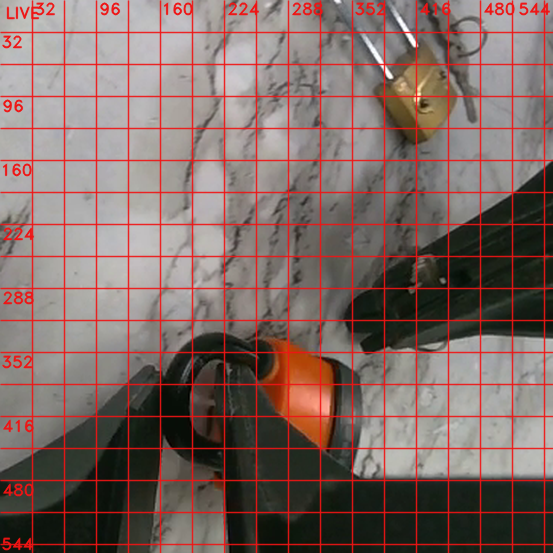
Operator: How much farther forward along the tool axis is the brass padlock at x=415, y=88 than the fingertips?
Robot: 12 cm
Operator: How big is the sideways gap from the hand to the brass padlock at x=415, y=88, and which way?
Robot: right 8 cm
